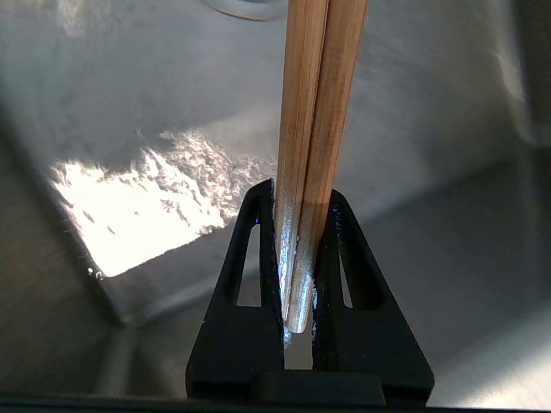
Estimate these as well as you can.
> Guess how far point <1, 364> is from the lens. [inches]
roughly 6.6 inches
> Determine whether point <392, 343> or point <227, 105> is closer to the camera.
point <392, 343>
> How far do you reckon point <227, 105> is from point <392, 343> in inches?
roughly 11.7 inches
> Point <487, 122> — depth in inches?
roughly 16.7 inches
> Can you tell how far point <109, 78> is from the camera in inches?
roughly 12.1 inches
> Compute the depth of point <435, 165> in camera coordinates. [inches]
roughly 15.8 inches
